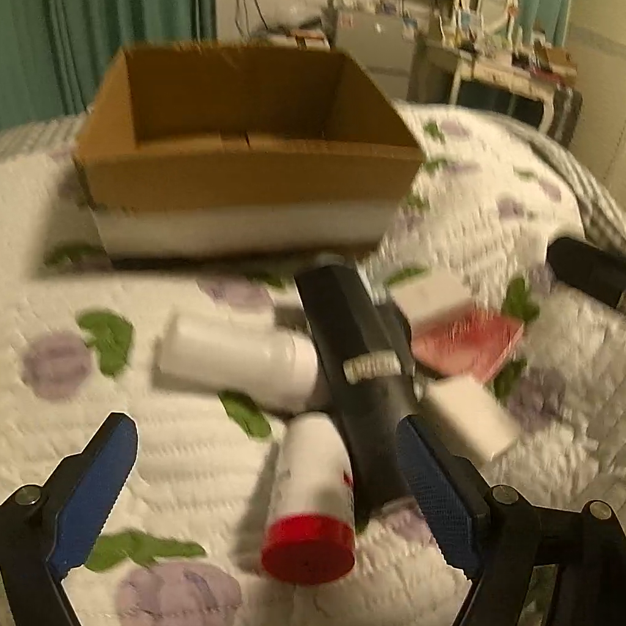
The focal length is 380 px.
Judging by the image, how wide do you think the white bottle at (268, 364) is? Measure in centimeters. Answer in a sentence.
In reality, the white bottle at (268, 364) is 3.2 centimeters wide.
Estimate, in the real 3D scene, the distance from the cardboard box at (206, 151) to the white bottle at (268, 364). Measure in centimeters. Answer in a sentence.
The cardboard box at (206, 151) and the white bottle at (268, 364) are 11.5 centimeters apart.
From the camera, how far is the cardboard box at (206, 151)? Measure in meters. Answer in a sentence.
In camera coordinates, the cardboard box at (206, 151) has a depth of 0.185 meters.
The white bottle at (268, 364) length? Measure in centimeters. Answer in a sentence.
The maximum extent of the white bottle at (268, 364) is roughly 8.3 centimeters.
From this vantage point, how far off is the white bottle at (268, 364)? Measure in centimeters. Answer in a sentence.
The white bottle at (268, 364) has a depth from the camera of 18.3 centimeters.
